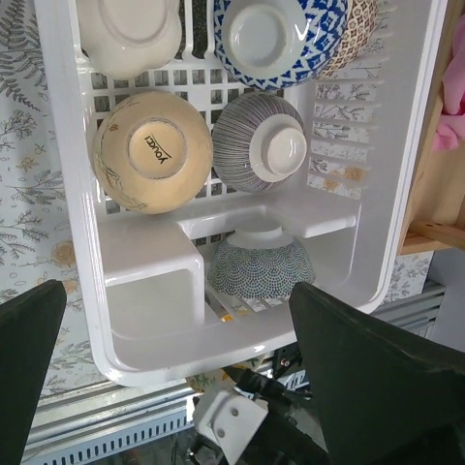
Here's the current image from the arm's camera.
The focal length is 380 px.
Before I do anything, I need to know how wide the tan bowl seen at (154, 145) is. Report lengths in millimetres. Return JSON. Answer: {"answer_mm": 106}
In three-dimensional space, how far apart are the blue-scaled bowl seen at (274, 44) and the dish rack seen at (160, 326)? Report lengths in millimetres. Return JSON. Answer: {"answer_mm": 261}
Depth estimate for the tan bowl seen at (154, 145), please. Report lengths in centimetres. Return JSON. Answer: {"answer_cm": 30.2}
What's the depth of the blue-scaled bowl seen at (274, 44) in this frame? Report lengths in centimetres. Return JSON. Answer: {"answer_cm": 29.7}
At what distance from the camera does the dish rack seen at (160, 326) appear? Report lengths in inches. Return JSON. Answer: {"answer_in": 13.8}
